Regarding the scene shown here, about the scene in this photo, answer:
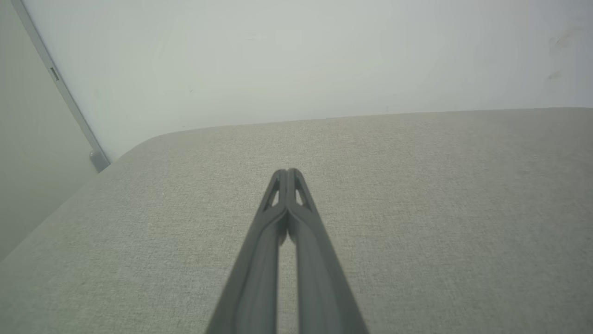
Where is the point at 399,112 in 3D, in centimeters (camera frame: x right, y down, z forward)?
(31.5, -14.6, 68.8)

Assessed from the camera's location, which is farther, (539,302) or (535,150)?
(535,150)

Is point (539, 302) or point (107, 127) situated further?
point (107, 127)

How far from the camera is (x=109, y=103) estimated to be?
2.389ft

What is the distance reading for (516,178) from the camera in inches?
10.53

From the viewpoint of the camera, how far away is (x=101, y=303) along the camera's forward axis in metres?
0.196

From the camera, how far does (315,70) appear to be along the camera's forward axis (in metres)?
0.634

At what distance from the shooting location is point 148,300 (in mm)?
195

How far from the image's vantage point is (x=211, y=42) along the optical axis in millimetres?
609

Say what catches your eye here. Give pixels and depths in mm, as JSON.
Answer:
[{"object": "wall corner strip", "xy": [66, 94], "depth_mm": 699}]

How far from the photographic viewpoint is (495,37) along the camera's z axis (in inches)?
22.25

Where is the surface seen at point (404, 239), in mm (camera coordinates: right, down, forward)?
(106, 78, 220)

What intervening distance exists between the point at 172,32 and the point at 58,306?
0.639 meters

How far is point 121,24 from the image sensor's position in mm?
592

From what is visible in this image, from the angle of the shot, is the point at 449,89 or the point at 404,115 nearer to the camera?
the point at 404,115

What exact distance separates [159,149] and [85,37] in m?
0.493

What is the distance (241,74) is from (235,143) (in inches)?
12.30

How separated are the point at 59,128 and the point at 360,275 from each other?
0.971 metres
